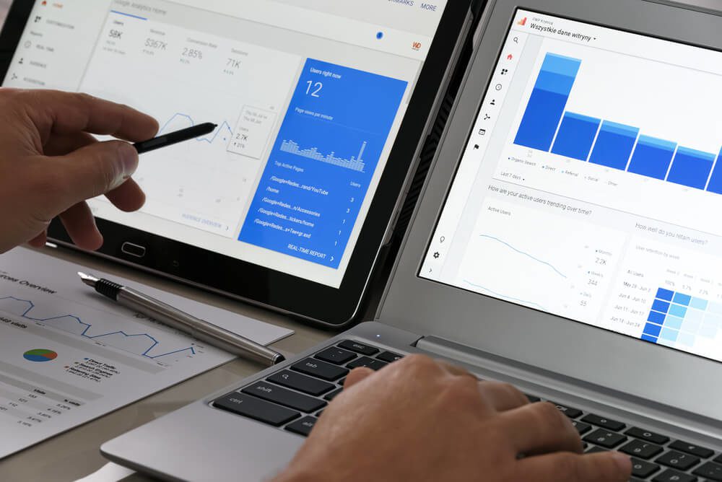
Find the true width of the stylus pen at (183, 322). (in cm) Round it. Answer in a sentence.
From the image, the width of the stylus pen at (183, 322) is estimated at 1 cm.
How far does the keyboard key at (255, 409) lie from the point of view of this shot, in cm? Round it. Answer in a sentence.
From where the picture was taken, the keyboard key at (255, 409) is about 44 cm away.
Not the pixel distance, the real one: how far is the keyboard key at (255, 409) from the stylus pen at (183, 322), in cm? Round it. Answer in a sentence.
distance from the keyboard key at (255, 409) to the stylus pen at (183, 322) is roughly 10 cm
